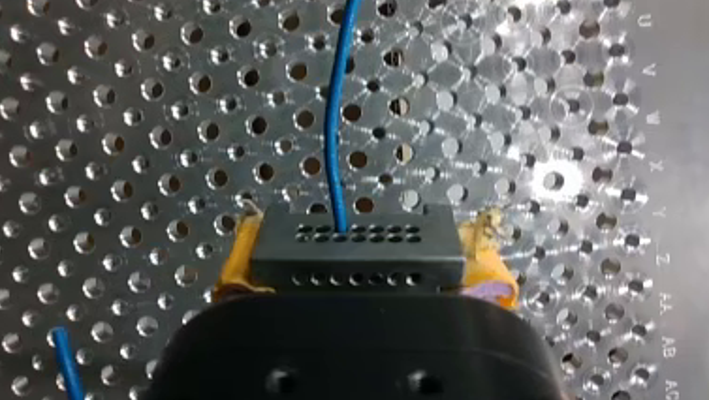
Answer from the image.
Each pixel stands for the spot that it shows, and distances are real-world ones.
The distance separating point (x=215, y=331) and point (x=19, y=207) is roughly 20.7 centimeters.
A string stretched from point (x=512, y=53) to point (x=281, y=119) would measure 10.1 centimeters.
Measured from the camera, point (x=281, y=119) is 24.0 centimeters away.
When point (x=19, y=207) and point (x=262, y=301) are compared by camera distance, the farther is point (x=19, y=207).
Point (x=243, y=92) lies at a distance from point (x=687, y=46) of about 18.6 centimeters.
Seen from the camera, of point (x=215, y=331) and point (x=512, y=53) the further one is point (x=512, y=53).
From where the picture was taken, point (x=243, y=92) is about 23.8 centimeters away.
